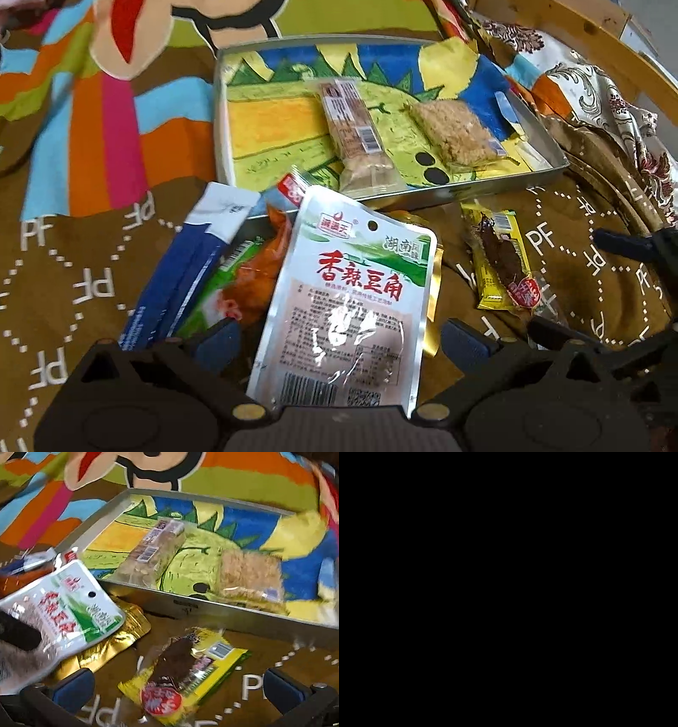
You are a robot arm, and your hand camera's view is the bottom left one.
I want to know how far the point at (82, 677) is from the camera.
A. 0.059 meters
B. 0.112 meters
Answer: B
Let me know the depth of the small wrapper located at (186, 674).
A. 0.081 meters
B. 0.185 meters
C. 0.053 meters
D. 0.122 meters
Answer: B
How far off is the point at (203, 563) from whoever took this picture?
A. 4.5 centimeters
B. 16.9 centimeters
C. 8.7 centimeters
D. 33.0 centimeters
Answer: D
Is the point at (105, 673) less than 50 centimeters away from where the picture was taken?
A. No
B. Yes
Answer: B
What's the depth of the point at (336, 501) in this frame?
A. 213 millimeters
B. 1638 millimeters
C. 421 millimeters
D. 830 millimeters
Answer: C
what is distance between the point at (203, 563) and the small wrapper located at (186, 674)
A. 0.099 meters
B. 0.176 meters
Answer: B
